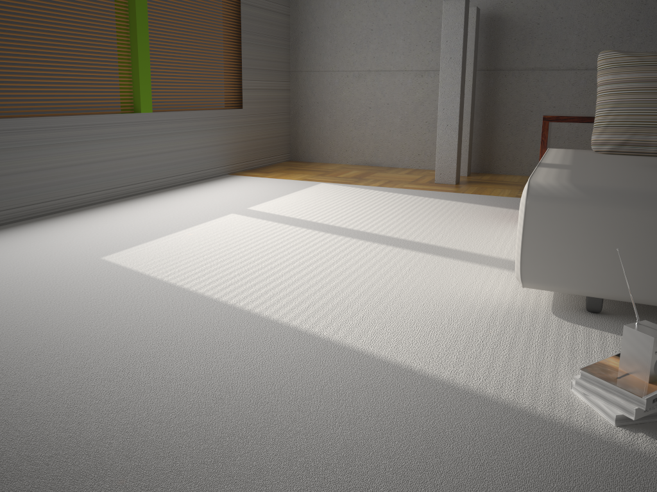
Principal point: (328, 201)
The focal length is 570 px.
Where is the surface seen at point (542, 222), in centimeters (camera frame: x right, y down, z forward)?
(82, 8, 217)

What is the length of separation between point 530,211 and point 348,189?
2.92 metres

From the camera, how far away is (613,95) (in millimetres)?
3251

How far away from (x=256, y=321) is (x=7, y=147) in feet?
7.83

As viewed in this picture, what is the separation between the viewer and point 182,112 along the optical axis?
200 inches

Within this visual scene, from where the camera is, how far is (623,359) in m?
1.57

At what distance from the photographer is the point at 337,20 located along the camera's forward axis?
653 cm

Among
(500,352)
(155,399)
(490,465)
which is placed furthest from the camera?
(500,352)

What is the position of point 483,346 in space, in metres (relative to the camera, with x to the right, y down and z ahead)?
(0.53, 0.50, 1.93)

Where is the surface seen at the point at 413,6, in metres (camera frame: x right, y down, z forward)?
(0.92, -2.12, 6.16)

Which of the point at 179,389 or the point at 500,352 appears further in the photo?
the point at 500,352

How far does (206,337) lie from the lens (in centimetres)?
198

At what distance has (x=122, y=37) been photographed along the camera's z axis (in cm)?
456

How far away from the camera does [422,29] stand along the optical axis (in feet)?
20.2

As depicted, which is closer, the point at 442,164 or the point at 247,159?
the point at 442,164

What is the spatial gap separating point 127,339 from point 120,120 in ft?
9.33

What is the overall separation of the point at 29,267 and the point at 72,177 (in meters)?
1.43

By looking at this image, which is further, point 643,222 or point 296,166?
point 296,166

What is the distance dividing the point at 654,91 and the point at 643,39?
105 inches

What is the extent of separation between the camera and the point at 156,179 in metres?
4.85

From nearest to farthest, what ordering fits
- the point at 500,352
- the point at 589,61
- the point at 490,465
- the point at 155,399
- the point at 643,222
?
the point at 490,465 < the point at 155,399 < the point at 500,352 < the point at 643,222 < the point at 589,61

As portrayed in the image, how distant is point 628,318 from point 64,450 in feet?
6.49

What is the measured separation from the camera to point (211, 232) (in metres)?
3.46
